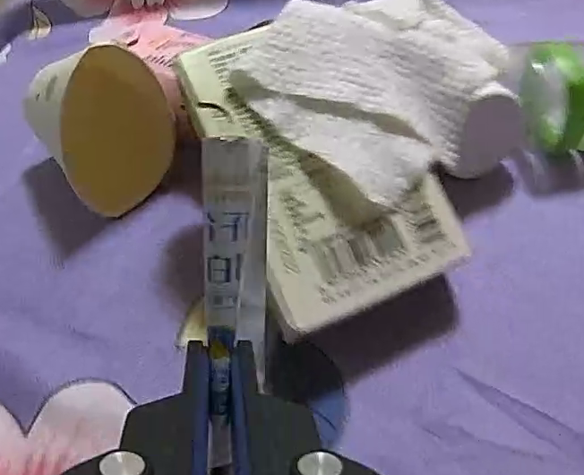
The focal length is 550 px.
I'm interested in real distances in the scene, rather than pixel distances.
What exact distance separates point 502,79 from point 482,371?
140mm

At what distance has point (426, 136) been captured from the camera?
0.20 meters

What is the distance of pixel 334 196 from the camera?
191mm

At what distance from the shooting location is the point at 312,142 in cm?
19.2

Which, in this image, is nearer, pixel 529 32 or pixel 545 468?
pixel 545 468

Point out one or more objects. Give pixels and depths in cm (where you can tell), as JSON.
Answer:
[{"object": "white tissue", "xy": [365, 86], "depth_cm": 20.3}, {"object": "green lid", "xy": [579, 104], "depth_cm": 22.7}, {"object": "white-blue plastic pouch", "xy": [235, 247]}]

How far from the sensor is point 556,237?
223mm

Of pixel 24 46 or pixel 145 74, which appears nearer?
pixel 145 74

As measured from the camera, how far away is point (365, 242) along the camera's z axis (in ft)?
0.62

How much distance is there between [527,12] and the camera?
0.34 meters

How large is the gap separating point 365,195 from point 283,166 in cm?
3.1

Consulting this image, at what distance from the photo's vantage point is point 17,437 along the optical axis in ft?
0.61

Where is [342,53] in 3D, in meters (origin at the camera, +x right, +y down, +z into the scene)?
(0.021, -0.071, 0.207)

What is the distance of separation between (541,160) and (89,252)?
227 mm

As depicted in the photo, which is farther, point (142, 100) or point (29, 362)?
point (142, 100)

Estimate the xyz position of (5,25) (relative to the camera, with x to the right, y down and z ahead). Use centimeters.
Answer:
(-27.6, -21.0, 45.9)

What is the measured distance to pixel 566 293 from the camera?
204mm

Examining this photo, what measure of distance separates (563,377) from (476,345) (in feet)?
0.12
